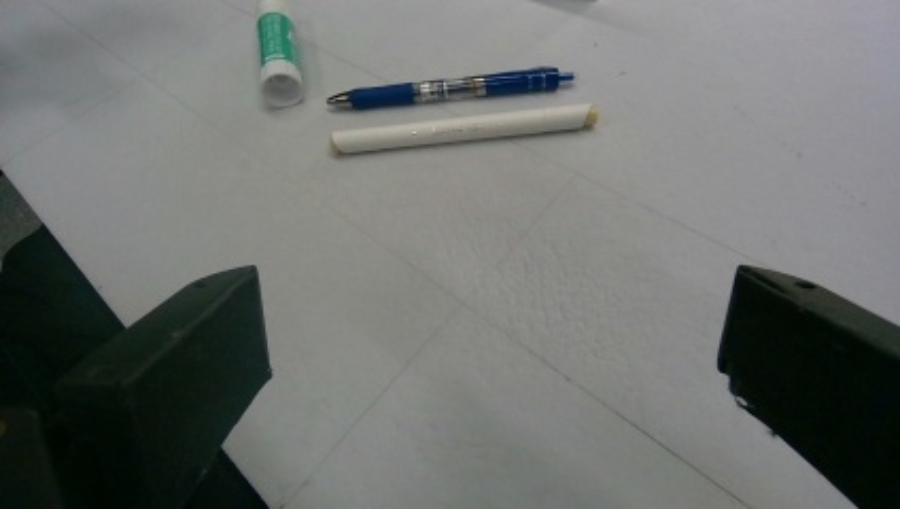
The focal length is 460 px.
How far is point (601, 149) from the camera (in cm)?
24.1
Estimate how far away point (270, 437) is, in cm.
18.4
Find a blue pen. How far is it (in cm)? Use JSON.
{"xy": [542, 79], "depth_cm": 26.6}
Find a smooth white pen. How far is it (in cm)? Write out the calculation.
Position in the image: (574, 117)
Endpoints: (331, 143), (597, 114)
Span in pixels = √((597 - 331)² + (143 - 114)²) = 268 px
True span ≈ 14.5 cm
Depth = focal length × true span / span in pixels = 460 × 14.5 / 268 = 24.9 cm
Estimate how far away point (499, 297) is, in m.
0.203
